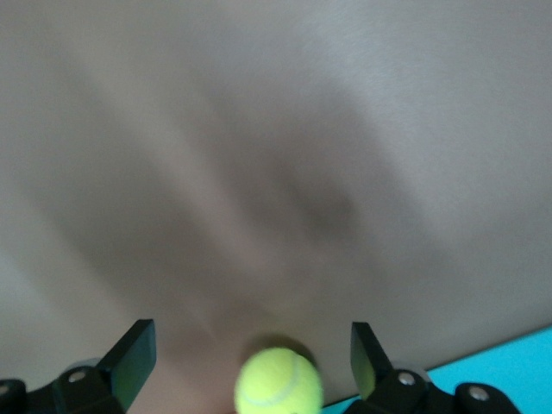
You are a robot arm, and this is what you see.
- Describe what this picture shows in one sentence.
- A yellow-green tennis ball sits on a plain greyish surface between two black gripper fingers, with a bright blue area in the lower right corner.
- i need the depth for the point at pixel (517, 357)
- Approximately 0.254 meters.
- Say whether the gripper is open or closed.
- Open
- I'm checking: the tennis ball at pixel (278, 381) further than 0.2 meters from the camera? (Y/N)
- Y
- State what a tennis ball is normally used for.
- Playing tennis
